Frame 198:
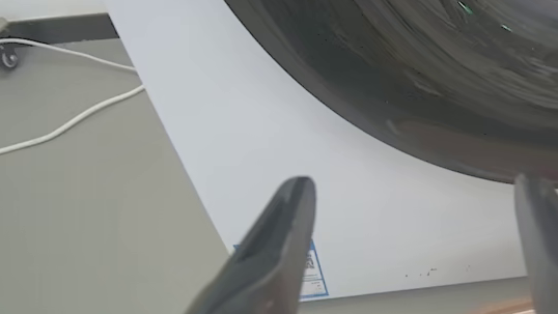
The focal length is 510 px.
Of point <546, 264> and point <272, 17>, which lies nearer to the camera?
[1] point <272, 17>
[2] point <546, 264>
[2] point <546, 264>
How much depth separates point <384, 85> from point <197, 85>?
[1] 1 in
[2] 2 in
[2] 2 in
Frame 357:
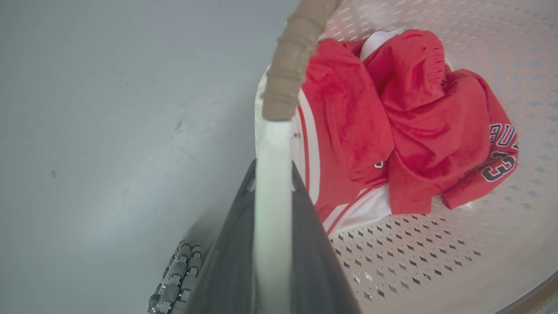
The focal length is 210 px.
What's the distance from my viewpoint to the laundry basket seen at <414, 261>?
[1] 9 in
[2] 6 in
[1] 9 in
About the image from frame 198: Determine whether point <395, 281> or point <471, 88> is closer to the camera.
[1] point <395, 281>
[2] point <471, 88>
[2] point <471, 88>
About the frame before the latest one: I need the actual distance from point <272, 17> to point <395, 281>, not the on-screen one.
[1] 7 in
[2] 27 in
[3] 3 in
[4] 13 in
[4] 13 in
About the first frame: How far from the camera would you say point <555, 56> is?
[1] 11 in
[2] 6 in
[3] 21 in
[1] 11 in
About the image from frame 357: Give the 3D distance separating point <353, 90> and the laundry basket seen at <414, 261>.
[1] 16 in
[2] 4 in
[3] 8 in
[3] 8 in
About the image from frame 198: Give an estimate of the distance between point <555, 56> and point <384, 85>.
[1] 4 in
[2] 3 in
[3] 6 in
[1] 4 in
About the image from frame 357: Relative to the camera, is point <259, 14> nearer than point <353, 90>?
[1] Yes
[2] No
[2] No
